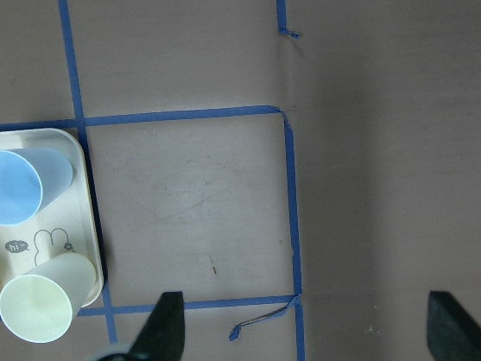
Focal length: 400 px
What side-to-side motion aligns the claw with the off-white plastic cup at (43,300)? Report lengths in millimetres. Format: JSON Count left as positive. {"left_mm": 293}
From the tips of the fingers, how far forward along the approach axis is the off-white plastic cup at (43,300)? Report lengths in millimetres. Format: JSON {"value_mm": 296}
